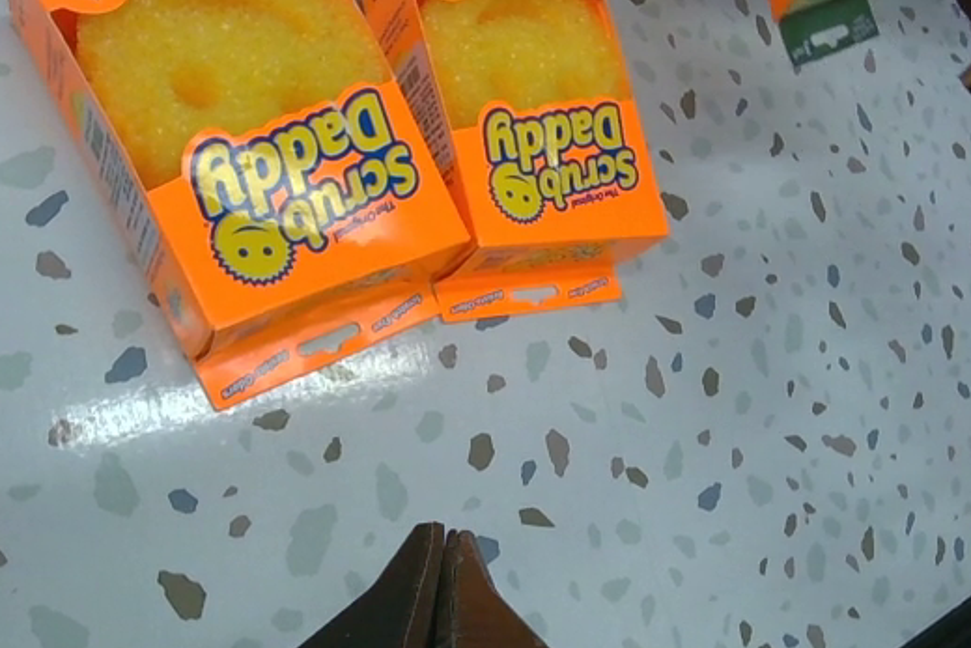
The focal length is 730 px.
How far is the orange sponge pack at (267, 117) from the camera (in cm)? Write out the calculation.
Physical size ≈ 10.8 cm
Opposite edges: (109, 199), (383, 58)
Apparent size = sqrt((383 - 109)^2 + (199 - 58)^2) = 308 px
Distance from the camera = focal length * physical size / apparent size = 730 * 10.8 / 308 = 25.6 cm
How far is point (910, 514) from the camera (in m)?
0.45
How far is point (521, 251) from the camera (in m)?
0.29
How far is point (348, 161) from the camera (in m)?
0.25
